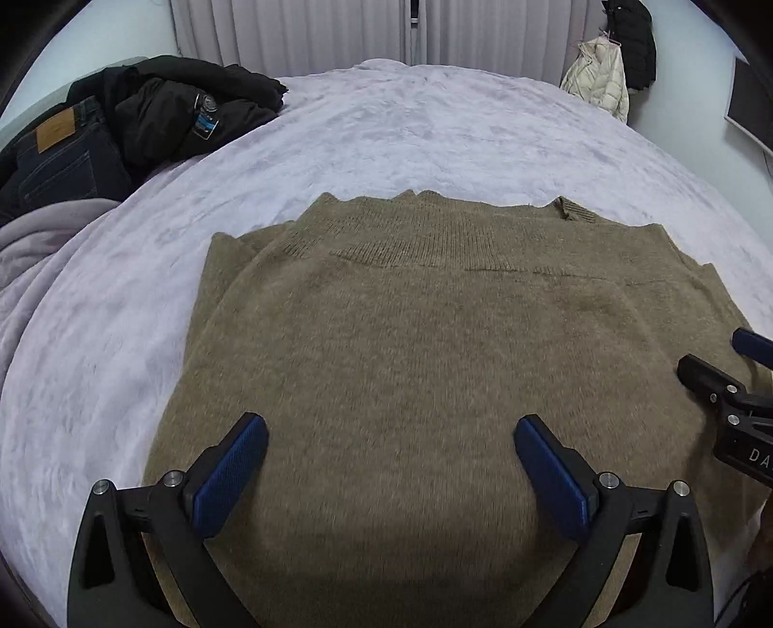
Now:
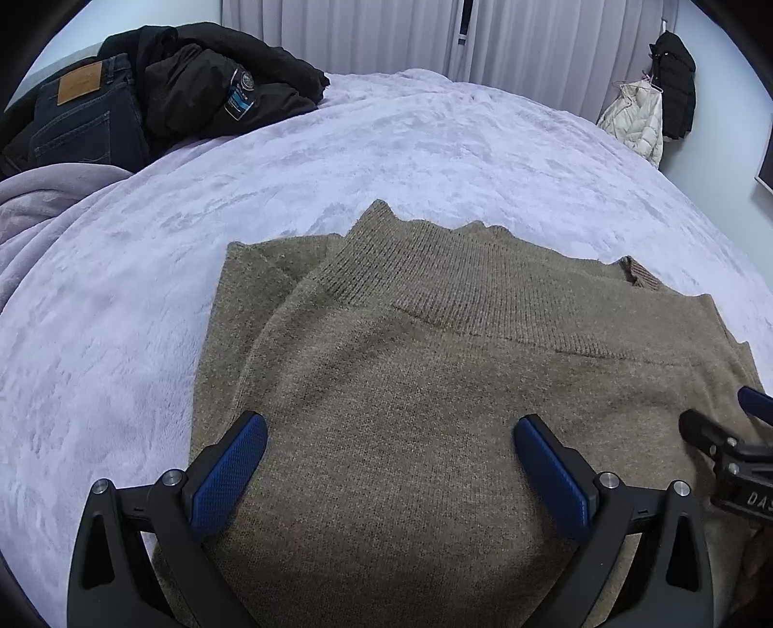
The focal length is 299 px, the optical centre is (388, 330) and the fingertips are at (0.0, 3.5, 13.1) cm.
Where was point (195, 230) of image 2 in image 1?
[183, 239]
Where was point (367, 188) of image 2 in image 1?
[318, 181]
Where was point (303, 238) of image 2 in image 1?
[267, 228]
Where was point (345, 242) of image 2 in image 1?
[297, 223]
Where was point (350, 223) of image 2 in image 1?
[303, 210]
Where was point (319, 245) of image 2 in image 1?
[278, 230]
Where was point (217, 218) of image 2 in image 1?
[199, 227]
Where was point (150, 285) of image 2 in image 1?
[154, 285]
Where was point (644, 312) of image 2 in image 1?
[574, 240]
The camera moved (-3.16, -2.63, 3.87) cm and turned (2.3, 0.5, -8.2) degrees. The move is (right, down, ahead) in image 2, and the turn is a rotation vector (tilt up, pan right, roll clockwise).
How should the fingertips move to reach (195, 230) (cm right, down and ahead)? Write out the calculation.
Same point in image 1: (183, 239)
Lens distortion: too large to triangulate
Estimated depth: about 18.5 cm
Right of the camera: about -14.8 cm
Down from the camera: about -7.7 cm
Offset = (right, down, depth) - fingertips = (-14.8, -7.7, 18.5) - (0.0, 3.5, 13.1) = (-14.8, -11.2, 5.4) cm
If I closed now, would that point be between the fingertips? no
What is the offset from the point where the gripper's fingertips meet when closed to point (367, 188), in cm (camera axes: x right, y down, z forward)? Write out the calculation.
Same point in image 1: (318, 181)
Lens distortion: too large to triangulate
Estimated depth: about 22.0 cm
Right of the camera: about -1.7 cm
Down from the camera: about -11.4 cm
Offset = (right, down, depth) - fingertips = (-1.7, -11.4, 22.0) - (0.0, 3.5, 13.1) = (-1.7, -14.9, 8.9) cm
If I closed now, would that point be between the fingertips? no
